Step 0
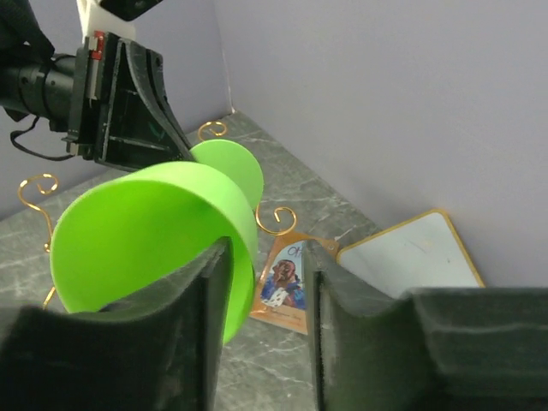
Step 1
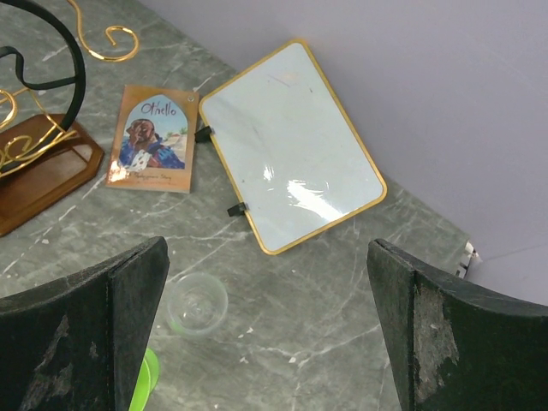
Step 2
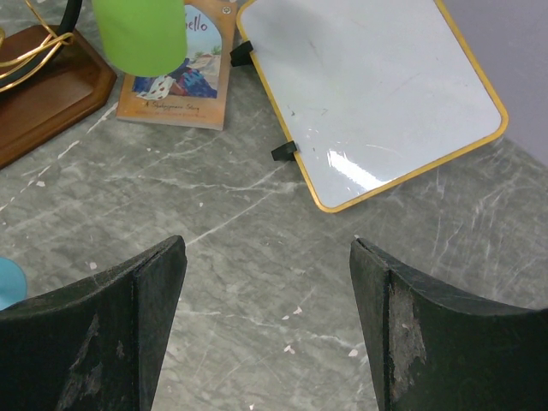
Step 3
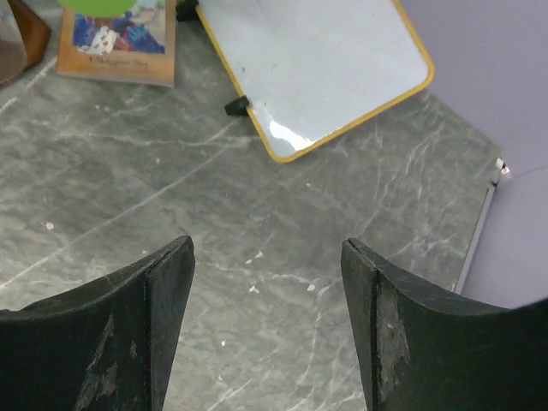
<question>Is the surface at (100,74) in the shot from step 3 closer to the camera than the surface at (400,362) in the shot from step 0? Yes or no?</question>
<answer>No.</answer>
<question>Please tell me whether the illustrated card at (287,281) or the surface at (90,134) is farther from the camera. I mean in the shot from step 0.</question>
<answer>The illustrated card at (287,281).</answer>
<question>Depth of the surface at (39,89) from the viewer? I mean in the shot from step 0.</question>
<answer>26.6 centimetres.</answer>
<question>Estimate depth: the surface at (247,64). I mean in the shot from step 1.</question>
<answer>64.6 centimetres.</answer>
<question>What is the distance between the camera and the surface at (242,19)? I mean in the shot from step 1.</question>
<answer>57.2 centimetres.</answer>
